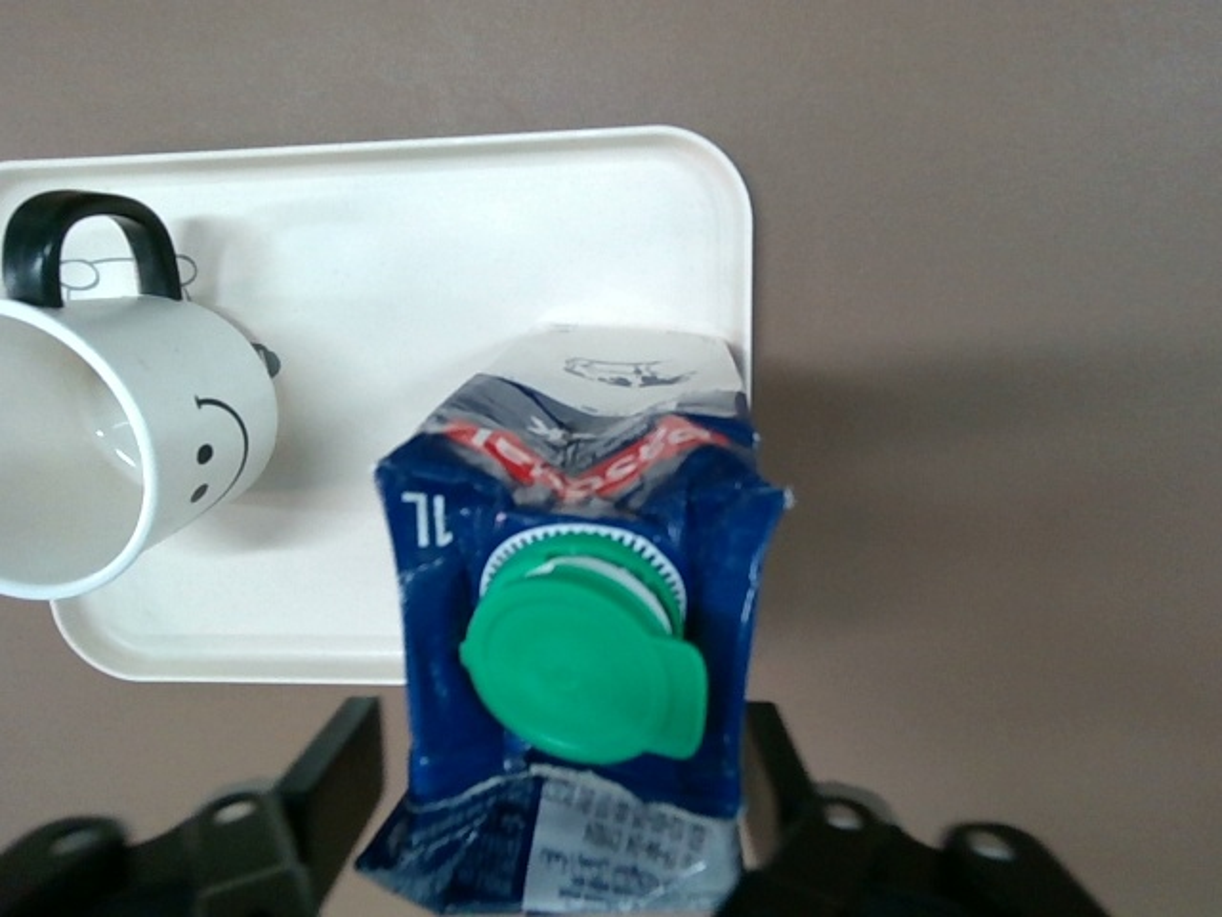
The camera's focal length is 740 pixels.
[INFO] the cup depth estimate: 8.9 inches.
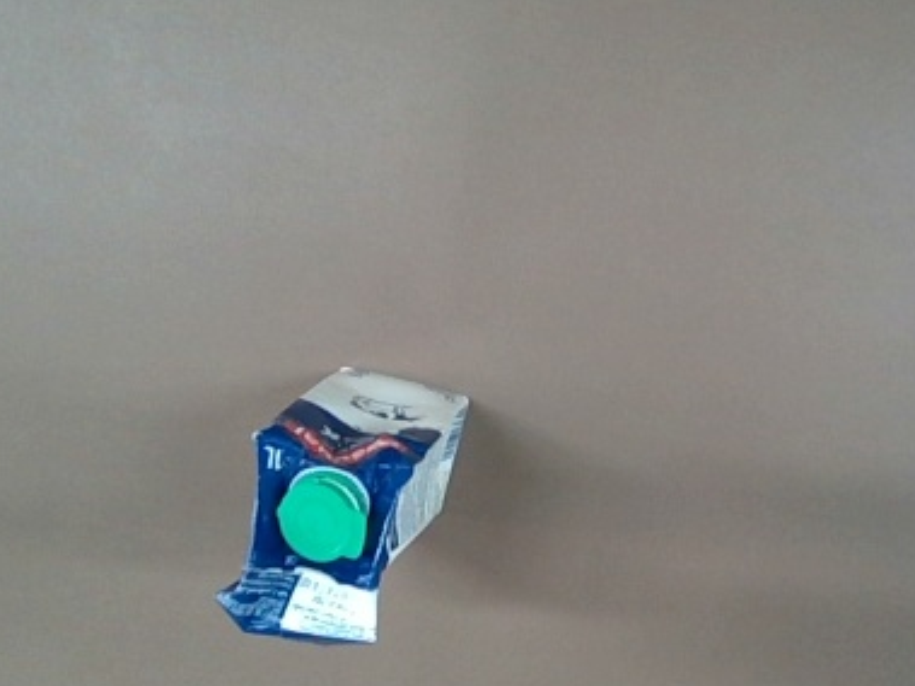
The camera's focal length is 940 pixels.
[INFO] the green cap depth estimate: 13.5 inches.
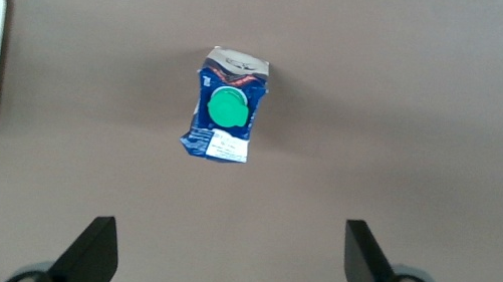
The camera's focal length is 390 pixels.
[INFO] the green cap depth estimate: 13.0 inches.
